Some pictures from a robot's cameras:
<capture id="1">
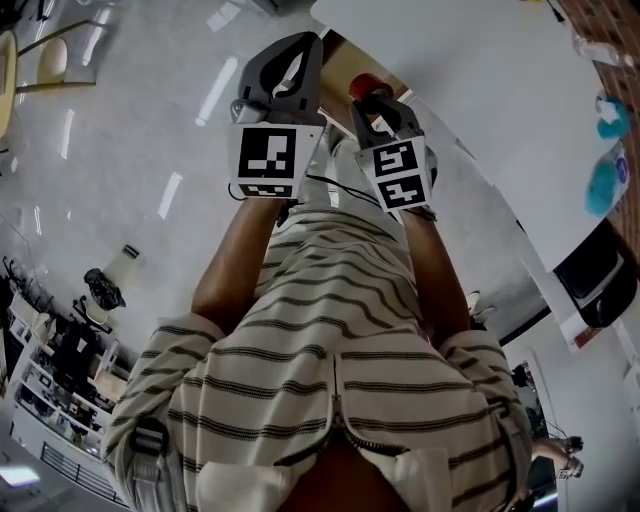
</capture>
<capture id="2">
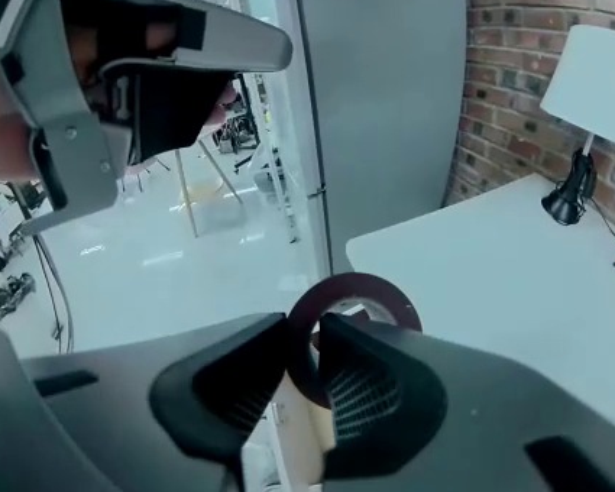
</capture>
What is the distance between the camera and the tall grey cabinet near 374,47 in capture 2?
Its depth is about 13.9 inches.
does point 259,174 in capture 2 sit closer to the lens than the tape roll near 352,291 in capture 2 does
No.
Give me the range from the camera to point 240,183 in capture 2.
Somewhere near 85.6 inches.
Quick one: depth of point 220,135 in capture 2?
It's about 114.2 inches away.
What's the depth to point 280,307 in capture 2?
That's 45.7 inches.
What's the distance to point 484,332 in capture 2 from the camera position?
Somewhere near 8.9 inches.
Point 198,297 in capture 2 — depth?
The depth is 49.7 inches.
